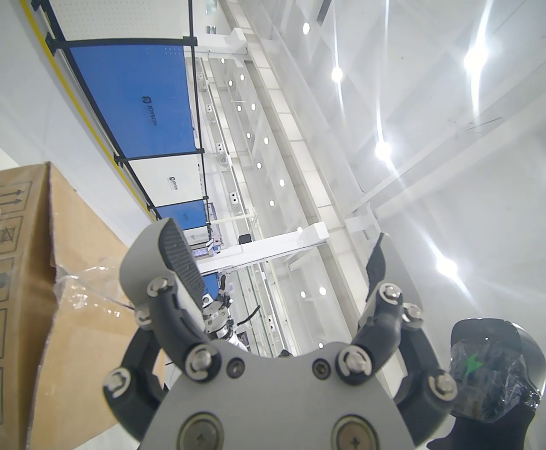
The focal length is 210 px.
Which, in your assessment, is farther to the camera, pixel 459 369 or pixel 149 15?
pixel 149 15

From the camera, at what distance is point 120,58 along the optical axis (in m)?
1.654

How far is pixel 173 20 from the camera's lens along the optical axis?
5.073 feet

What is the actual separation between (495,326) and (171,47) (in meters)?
2.655

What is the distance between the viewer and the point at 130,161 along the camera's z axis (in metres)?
2.728

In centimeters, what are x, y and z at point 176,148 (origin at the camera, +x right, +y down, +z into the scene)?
(-143.0, -107.0, 279.1)

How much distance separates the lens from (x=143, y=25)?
1505 mm

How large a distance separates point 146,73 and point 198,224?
3815mm

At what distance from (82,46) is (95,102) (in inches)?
21.66

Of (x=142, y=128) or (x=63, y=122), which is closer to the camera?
(x=63, y=122)

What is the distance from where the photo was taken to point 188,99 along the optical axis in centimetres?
223.4

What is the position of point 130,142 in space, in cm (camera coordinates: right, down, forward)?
(-186.6, -102.5, 246.9)

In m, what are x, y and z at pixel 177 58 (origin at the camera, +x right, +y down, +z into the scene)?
(-0.954, -1.557, 1.820)

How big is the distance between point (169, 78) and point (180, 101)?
273 mm

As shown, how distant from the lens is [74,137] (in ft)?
5.532

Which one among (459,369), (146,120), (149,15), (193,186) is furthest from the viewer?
(193,186)

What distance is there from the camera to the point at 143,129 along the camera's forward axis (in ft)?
7.766

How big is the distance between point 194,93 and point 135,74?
588 millimetres

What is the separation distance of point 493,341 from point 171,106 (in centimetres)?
294.0

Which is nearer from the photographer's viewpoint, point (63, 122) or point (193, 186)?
point (63, 122)

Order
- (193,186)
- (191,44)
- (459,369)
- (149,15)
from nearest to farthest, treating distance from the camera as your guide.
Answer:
(459,369) < (149,15) < (191,44) < (193,186)

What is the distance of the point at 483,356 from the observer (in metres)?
0.360

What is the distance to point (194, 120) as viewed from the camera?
8.296 feet
